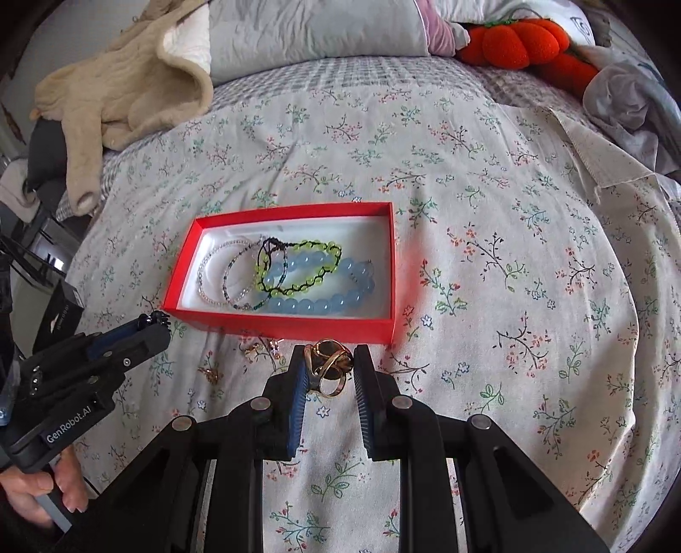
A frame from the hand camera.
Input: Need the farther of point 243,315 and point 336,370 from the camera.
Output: point 243,315
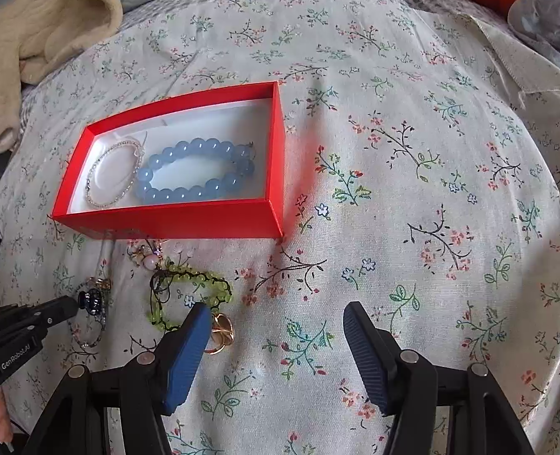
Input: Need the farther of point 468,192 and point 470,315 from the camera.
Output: point 468,192
